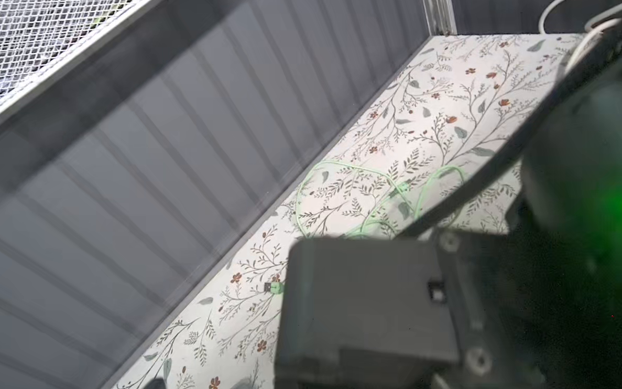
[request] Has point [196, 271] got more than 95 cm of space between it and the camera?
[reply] no
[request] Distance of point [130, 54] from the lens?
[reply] 44.9 cm
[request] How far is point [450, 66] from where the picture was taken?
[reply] 65.2 cm
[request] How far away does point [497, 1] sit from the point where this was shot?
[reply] 67.7 cm
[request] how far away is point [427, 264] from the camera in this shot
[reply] 12.2 cm
